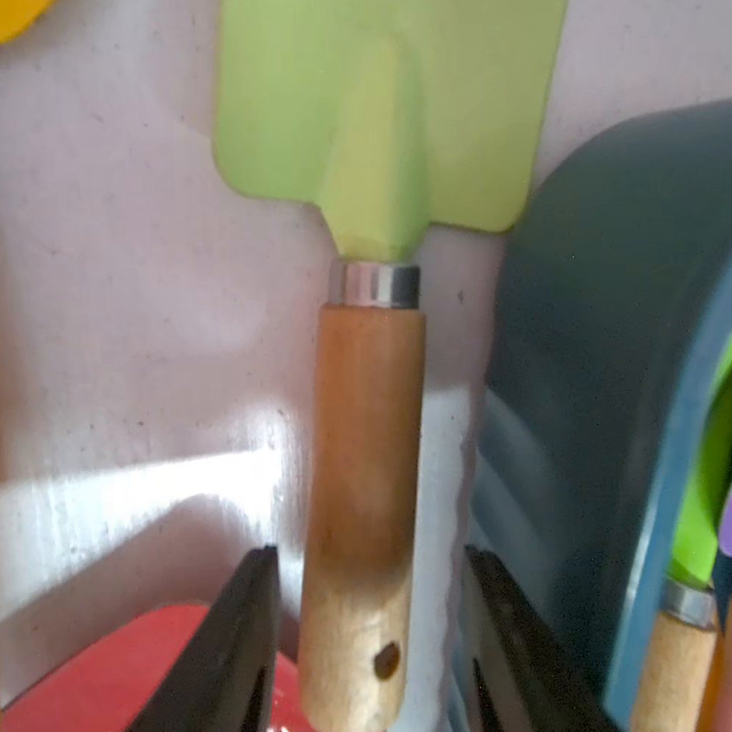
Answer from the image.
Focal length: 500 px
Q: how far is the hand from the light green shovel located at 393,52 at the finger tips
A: 0.098 m
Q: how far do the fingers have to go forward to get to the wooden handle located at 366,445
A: 0.012 m
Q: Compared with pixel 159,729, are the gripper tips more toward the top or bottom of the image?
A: top
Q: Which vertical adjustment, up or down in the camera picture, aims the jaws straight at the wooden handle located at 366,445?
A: up
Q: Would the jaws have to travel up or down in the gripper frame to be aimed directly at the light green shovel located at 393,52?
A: up
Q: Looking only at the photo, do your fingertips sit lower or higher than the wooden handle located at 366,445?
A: lower
